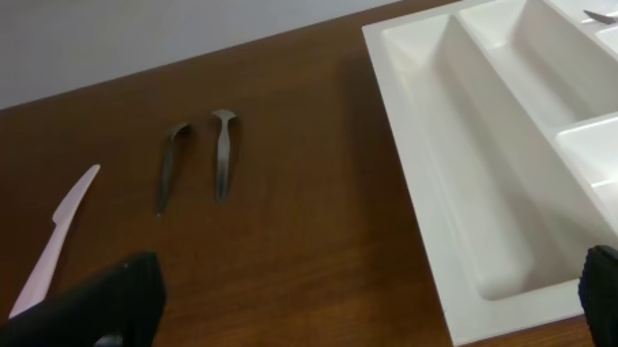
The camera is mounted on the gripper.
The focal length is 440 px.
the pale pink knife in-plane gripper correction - Left: 26 cm, down: 19 cm.
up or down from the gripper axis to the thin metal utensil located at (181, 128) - Down.
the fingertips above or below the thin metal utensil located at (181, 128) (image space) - Below.
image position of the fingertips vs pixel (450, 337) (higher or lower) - Higher.
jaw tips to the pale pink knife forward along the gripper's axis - 17 cm.
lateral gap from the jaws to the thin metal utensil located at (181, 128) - Left: 21 cm.
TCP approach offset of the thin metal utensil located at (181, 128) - 35 cm.
